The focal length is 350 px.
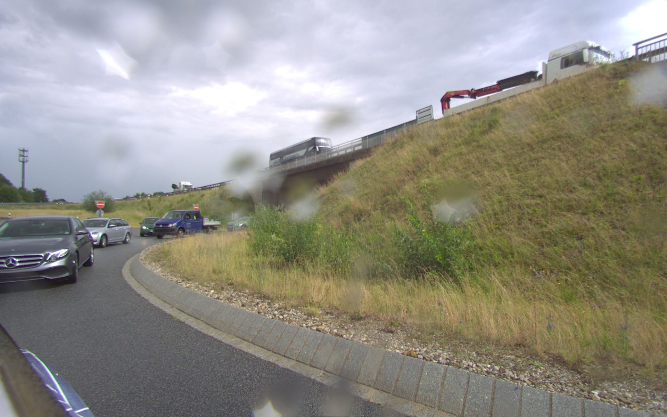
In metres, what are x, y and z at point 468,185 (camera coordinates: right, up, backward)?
(4.26, 0.63, -10.53)

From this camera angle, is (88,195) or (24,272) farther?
(88,195)

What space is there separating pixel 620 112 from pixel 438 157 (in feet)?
18.3

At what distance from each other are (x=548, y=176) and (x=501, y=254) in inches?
123

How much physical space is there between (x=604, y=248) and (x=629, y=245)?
0.35 metres

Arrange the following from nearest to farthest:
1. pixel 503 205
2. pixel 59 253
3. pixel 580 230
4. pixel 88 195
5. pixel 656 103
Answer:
pixel 580 230
pixel 59 253
pixel 503 205
pixel 656 103
pixel 88 195

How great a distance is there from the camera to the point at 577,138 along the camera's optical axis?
9.67 metres

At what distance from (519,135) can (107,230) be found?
18339 mm

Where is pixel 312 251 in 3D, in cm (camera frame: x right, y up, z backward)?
(-40, -109, -870)

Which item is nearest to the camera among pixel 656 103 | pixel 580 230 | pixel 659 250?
pixel 659 250

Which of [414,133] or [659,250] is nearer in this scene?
[659,250]

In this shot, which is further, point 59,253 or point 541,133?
point 541,133

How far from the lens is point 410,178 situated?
1330 cm

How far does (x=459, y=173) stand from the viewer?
11.7 m

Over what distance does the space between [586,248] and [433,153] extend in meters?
9.02

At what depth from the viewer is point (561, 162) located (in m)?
8.35

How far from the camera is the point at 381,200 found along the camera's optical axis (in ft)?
42.1

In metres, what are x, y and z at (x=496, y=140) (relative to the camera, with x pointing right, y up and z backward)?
(5.95, 2.28, -12.24)

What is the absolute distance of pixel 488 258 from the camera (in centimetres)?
693

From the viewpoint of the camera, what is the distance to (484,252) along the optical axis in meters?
7.11

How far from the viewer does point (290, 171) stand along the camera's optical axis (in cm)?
3972

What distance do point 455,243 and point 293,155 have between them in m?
39.4

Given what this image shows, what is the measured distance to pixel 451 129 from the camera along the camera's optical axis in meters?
16.0
